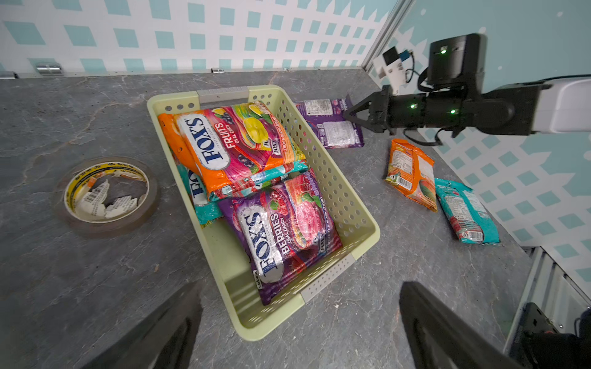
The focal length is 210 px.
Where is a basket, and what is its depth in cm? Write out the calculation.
Position in the image: (222, 249)
Edge pixels: (230, 88), (313, 296)
Span in the image = sqrt((313 - 230)^2 + (296 - 88)^2) = 224 px
Actual span: about 29.9 cm
Depth = focal length * actual span / span in the image = 210 * 29.9 / 224 = 28.0 cm
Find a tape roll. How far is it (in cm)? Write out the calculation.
Position in the image: (99, 167)
Edge pixels: (96, 158), (115, 235)
Span in the image = sqrt((115 - 96)^2 + (235 - 158)^2) = 79 px
Actual span: about 10.0 cm
Depth = focal length * actual span / span in the image = 210 * 10.0 / 79 = 26.6 cm
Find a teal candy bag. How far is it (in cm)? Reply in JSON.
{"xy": [472, 224], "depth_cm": 45.3}
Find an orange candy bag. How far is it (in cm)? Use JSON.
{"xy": [409, 177], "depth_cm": 47.1}
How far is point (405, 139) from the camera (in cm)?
59.8
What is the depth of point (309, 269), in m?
0.289
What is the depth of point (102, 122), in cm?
31.7
